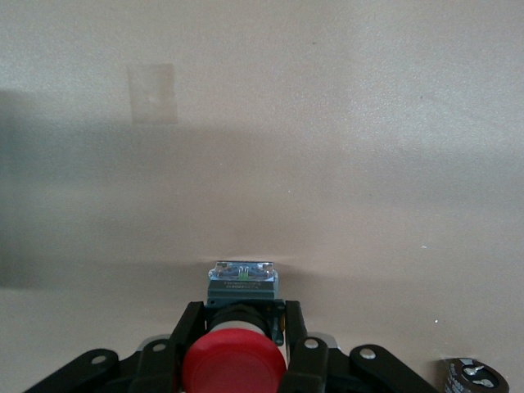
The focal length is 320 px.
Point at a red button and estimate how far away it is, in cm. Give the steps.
Location: (233, 366)
Edges: (183, 360), (283, 360)
Size in pixels = 283 - 183 = 100 px
True size ~ 3.6 cm
Distance from the camera = focal length * true size / size in pixels = 320 * 3.6 / 100 = 11.5 cm
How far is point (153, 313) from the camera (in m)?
0.190
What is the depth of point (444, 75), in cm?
16.4
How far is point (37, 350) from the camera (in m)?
0.194
